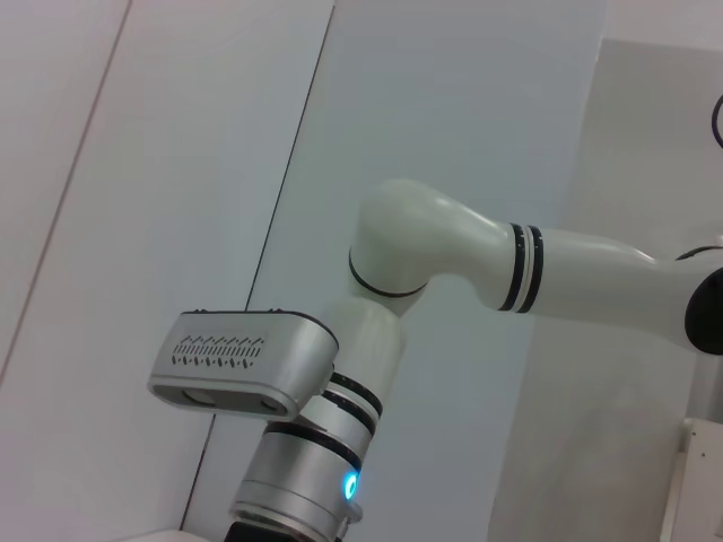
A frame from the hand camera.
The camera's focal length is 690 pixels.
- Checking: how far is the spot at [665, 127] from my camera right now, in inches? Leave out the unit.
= 66.0
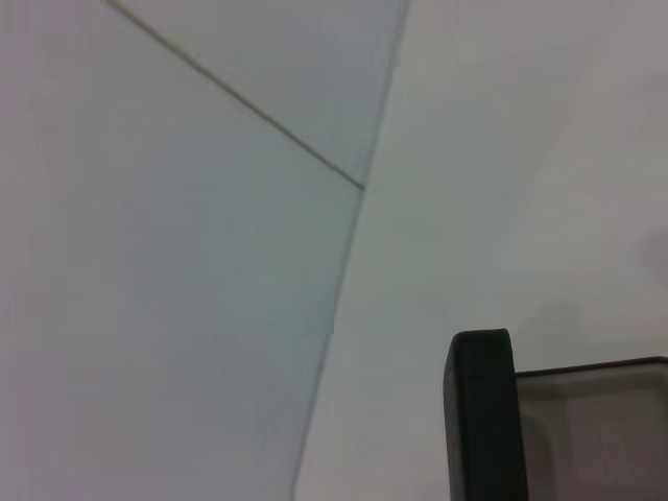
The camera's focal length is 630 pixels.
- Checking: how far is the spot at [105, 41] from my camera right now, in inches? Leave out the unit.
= 12.9
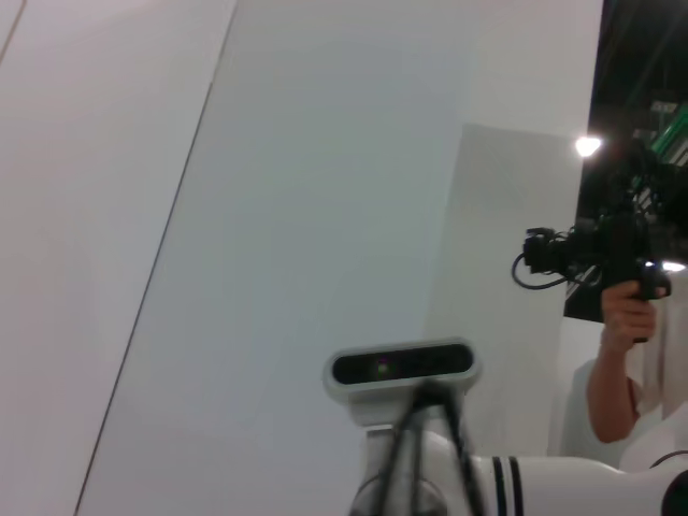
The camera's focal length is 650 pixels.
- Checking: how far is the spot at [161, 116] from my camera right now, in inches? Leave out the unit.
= 32.3
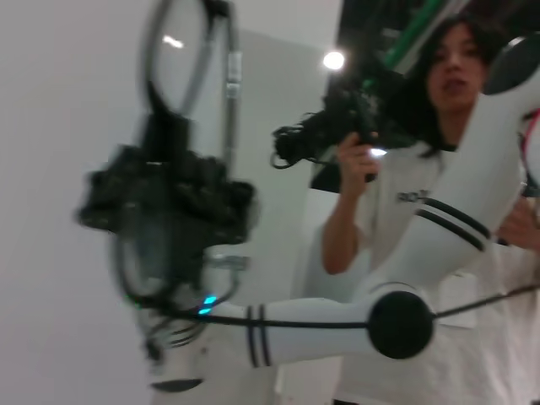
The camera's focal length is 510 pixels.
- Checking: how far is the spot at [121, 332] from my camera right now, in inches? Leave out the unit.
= 29.8
